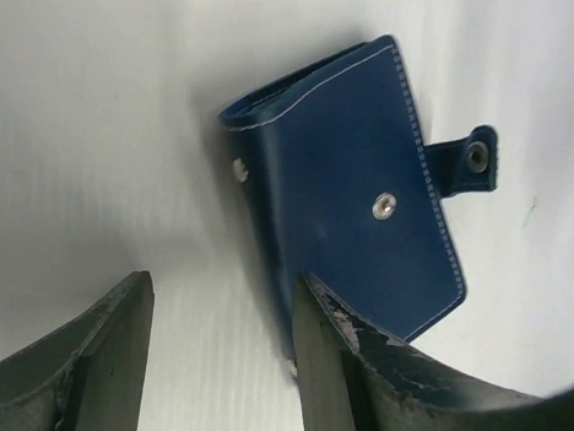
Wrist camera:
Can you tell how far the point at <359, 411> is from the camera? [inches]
Around 3 inches.
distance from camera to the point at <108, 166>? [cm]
14 centimeters, roughly.
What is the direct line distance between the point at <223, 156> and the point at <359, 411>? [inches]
My estimate is 4 inches.
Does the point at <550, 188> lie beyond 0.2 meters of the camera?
yes
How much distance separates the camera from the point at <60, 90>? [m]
0.13 meters or so.
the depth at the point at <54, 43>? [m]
Maybe 0.12 meters.
